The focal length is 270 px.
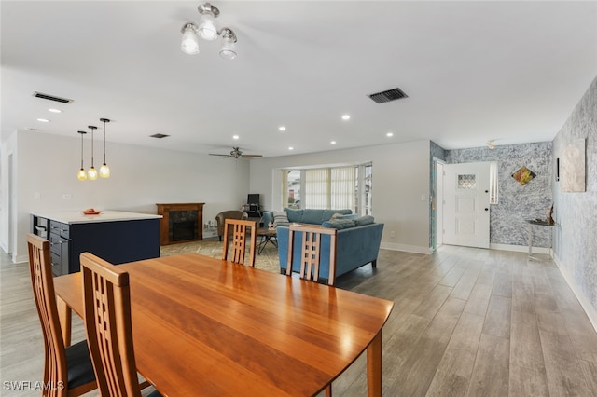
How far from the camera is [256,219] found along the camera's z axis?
8578 millimetres

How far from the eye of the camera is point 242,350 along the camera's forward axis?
36.2 inches

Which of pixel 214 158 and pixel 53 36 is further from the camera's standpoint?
pixel 214 158

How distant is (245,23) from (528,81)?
2.80m

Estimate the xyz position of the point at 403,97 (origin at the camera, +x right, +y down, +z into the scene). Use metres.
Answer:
(1.22, -1.18, 3.19)

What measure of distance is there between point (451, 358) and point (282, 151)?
6.08 metres

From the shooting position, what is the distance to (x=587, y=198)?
2990 millimetres

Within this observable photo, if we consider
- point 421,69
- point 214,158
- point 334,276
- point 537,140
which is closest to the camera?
point 334,276

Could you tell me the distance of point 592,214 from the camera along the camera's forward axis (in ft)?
9.09

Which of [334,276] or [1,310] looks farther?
[1,310]

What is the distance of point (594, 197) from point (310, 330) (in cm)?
340

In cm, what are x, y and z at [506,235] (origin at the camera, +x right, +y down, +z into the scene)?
(466, 82, 611)

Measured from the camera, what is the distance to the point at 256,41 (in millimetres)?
2068

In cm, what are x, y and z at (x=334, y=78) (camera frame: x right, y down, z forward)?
(36, -119, 272)

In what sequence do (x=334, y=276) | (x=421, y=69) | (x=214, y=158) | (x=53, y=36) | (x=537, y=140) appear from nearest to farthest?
(x=334, y=276)
(x=53, y=36)
(x=421, y=69)
(x=537, y=140)
(x=214, y=158)

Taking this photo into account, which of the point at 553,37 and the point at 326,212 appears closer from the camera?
the point at 553,37

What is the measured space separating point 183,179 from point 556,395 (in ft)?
24.8

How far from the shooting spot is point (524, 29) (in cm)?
189

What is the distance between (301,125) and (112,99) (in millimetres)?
2632

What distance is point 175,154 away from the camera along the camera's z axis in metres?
7.20

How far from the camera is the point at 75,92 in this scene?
3105mm

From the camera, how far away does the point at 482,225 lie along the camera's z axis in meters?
6.33

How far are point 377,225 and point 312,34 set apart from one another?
3.31 m
